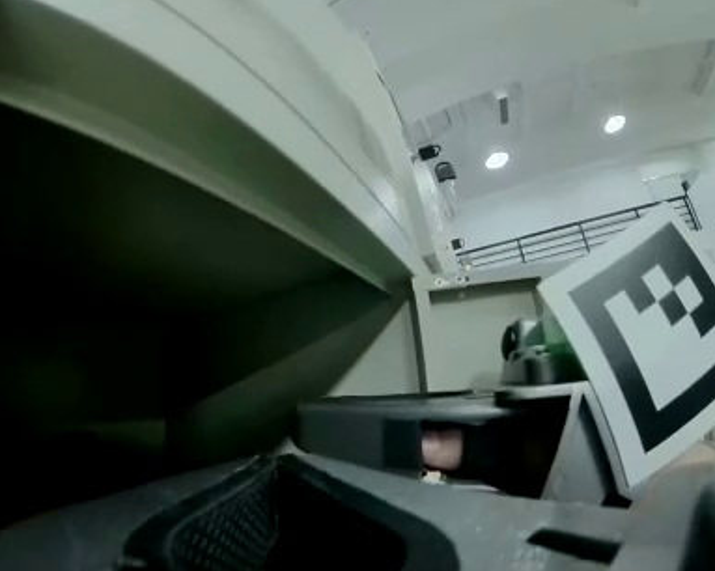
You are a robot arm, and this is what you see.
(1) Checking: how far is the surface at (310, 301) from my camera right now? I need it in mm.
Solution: Close to 281 millimeters.
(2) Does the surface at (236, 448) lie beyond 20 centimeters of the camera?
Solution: yep
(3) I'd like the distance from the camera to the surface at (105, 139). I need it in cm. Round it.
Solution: Maybe 5 centimeters.
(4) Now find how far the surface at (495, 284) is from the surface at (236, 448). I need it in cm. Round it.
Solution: I get 32 centimeters.
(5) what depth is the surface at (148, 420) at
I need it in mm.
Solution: It's 321 millimeters away.
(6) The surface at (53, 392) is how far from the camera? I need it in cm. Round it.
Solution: Approximately 20 centimeters.
